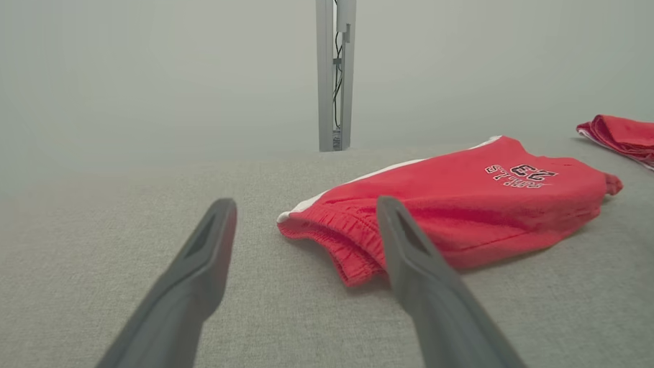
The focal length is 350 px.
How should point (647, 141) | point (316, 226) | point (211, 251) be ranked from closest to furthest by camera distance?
point (211, 251), point (316, 226), point (647, 141)

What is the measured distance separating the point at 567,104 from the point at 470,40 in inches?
11.36

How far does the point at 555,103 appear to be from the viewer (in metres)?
0.797

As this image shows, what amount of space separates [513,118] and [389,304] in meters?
0.716

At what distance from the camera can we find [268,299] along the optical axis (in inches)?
9.61

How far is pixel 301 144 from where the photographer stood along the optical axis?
2.533 feet

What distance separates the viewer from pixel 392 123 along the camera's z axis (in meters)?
0.784

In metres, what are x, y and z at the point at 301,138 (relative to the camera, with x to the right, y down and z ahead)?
(-0.057, -0.100, 0.763)

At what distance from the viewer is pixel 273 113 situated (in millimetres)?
728

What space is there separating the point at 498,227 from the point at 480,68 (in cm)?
58.3

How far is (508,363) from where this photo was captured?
0.191ft

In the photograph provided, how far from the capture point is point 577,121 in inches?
32.38

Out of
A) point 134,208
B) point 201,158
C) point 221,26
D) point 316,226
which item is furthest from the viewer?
point 201,158

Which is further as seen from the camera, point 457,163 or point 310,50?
point 310,50

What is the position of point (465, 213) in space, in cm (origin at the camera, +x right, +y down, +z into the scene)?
(9.9, 2.1, 25.7)

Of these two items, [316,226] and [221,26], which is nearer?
[316,226]

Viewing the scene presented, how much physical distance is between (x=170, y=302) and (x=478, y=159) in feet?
1.205

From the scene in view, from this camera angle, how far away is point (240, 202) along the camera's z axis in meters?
0.357

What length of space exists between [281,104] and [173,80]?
0.213 meters

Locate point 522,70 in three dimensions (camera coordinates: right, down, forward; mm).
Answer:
(413, -240, 751)

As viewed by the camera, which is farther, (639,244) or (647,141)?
(647,141)

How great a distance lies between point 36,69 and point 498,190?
787mm

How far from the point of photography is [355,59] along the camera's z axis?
2.323 feet
